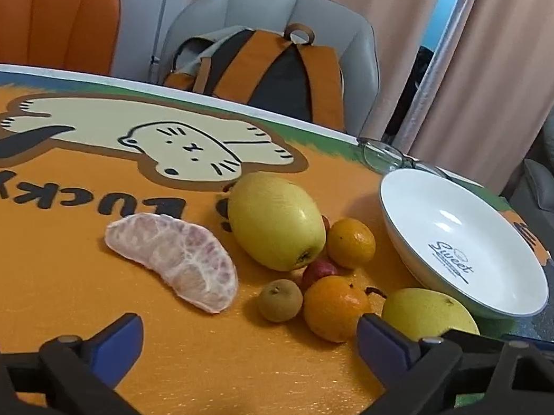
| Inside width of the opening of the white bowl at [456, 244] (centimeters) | 19.2 |
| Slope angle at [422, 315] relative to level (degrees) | 31 |
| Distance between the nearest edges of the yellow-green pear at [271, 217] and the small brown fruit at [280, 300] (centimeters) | 1.6 |
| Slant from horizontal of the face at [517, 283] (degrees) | 45 |
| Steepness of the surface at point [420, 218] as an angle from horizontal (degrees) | 24 |
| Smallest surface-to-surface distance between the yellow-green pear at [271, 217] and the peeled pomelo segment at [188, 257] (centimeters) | 1.6 |
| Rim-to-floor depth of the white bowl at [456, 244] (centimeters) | 3.4 |
